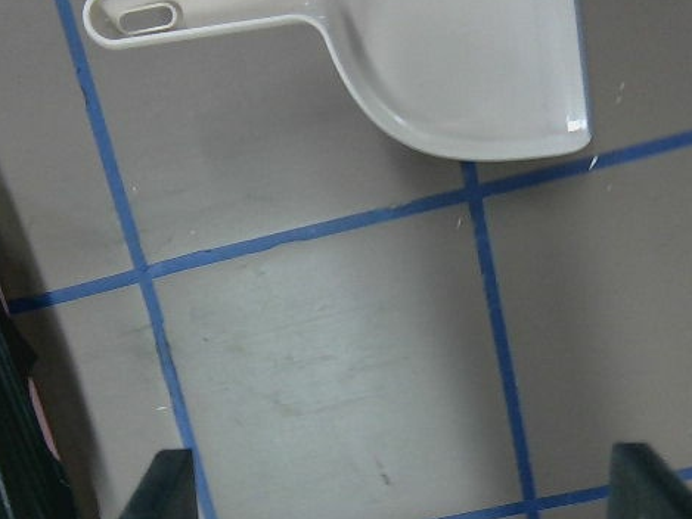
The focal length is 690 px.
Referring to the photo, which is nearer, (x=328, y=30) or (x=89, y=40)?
(x=328, y=30)

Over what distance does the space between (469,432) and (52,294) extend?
31.6 centimetres

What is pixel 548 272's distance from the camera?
0.477m

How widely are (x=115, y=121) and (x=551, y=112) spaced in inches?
11.41

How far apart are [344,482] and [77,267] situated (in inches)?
9.76

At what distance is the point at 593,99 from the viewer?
45.7cm

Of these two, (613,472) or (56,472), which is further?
(56,472)

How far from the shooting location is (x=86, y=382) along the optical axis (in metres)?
0.502

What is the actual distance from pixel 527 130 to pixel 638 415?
0.220 metres

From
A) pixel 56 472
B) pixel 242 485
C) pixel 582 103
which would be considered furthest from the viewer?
pixel 242 485

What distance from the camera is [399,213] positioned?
1.555ft

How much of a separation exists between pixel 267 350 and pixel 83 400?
5.60 inches

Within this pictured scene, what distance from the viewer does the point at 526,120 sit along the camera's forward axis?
45.6 centimetres

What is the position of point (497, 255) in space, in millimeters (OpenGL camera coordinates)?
(105, 2, -476)

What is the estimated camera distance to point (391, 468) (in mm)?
505

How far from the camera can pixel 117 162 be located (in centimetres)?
47.5

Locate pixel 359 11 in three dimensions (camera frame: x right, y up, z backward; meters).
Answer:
(0.009, 0.160, -0.451)

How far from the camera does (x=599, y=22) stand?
1.471ft

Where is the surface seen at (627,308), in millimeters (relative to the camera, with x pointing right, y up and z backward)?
(197, -35, -479)

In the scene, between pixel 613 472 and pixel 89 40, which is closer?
pixel 613 472

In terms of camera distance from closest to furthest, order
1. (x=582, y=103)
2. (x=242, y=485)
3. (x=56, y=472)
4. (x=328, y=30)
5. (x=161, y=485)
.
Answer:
(x=161, y=485) < (x=328, y=30) < (x=582, y=103) < (x=56, y=472) < (x=242, y=485)

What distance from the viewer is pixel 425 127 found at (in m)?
0.460

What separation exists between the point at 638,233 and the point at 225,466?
0.339 m
